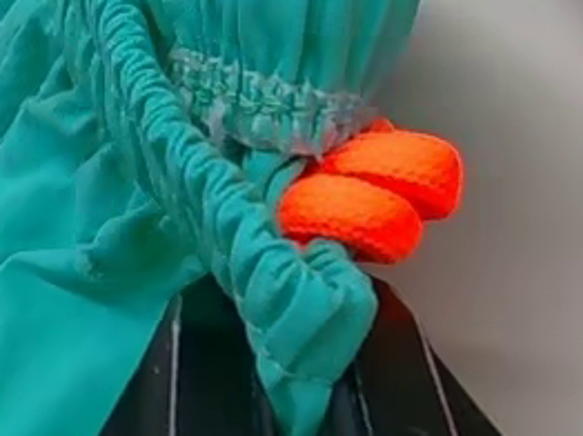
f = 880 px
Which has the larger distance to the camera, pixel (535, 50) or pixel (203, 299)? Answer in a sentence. Measured from the camera, the farther of pixel (535, 50) and pixel (203, 299) is pixel (535, 50).
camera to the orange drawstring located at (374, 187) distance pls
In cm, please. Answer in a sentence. As far as I can tell, the orange drawstring located at (374, 187) is 7.4 centimetres from the camera.
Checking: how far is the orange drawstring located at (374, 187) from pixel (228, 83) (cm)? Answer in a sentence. The 3D distance between the orange drawstring located at (374, 187) and pixel (228, 83) comes to 1.7 centimetres.
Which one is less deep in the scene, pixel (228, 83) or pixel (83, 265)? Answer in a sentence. In this photo, of pixel (228, 83) and pixel (83, 265), the one closer to the camera is pixel (228, 83).
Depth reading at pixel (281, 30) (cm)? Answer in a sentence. Pixel (281, 30) appears at a camera distance of 7.6 centimetres.
